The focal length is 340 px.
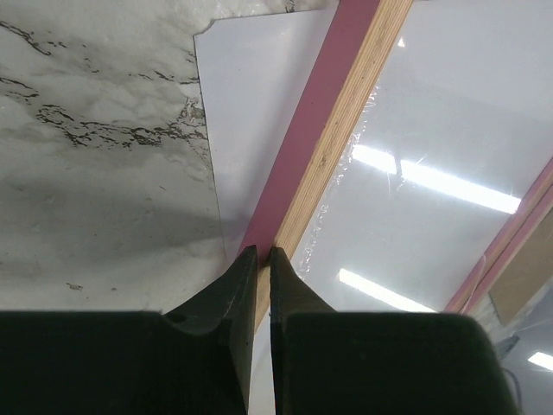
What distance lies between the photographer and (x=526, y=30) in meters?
0.193

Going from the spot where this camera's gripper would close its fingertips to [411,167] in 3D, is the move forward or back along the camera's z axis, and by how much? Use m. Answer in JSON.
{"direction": "forward", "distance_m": 0.056}

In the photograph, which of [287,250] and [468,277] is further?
[468,277]

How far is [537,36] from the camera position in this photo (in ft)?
0.661

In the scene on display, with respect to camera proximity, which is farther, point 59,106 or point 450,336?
point 59,106

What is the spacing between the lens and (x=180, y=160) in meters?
0.127

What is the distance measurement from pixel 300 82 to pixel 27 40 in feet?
0.291

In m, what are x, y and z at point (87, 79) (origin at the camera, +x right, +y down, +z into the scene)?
(-0.056, -0.039, 0.098)

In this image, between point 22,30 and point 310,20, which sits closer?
point 22,30

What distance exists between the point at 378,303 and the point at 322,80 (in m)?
0.206

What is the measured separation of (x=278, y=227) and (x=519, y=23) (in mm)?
178

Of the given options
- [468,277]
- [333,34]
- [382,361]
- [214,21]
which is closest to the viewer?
[382,361]

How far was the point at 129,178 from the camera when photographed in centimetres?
12.0

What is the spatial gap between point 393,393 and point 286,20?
0.408 feet

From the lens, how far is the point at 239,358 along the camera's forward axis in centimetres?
8.4

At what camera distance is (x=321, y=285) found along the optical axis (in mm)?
222

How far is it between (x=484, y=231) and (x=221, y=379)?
13.01 inches

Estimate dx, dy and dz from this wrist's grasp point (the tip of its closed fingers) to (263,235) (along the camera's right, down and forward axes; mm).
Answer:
(0, -8, 8)

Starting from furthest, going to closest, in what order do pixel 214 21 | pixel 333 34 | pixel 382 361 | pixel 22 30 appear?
pixel 333 34
pixel 214 21
pixel 22 30
pixel 382 361

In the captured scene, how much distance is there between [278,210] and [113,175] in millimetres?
68

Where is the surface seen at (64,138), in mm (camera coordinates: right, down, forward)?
(-66, -22, 103)

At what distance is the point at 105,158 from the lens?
11.3 centimetres

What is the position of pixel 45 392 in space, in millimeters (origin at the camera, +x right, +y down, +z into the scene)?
(-20, 16, 29)

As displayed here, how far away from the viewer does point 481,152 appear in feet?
0.786

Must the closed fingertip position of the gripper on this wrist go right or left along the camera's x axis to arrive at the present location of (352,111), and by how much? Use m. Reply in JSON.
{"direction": "right", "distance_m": 0.037}

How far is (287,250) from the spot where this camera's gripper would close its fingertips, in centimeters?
1.9

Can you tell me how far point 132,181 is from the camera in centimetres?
12.1
